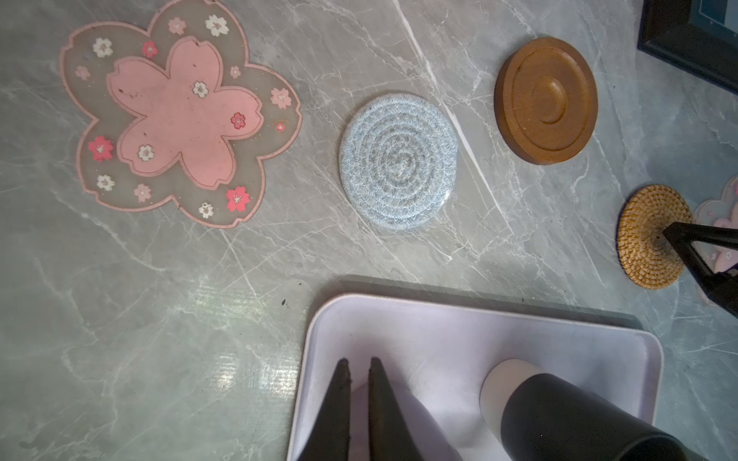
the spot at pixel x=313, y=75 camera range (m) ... 0.207
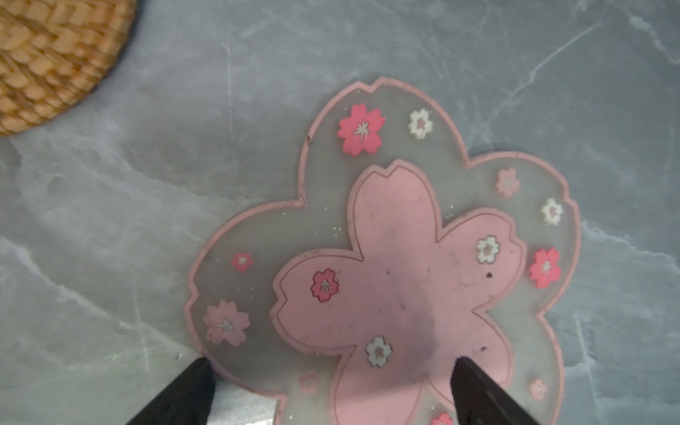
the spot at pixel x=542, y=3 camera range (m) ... 0.117
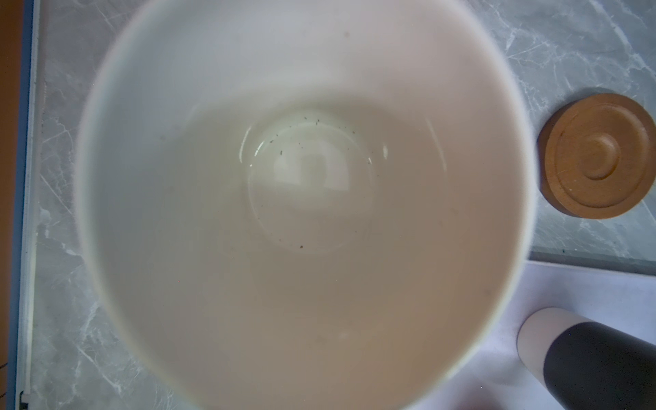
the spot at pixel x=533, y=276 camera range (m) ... 0.227
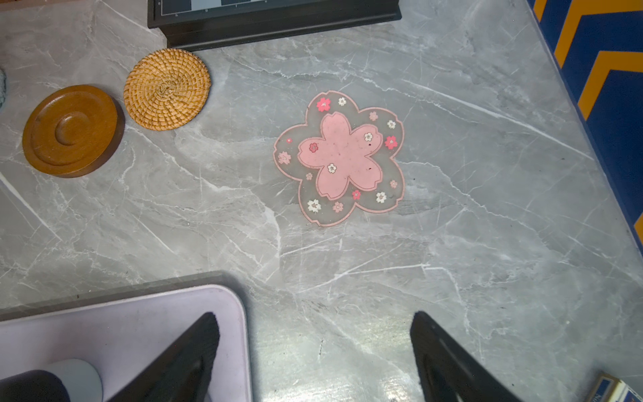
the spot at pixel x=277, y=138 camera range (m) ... 0.270
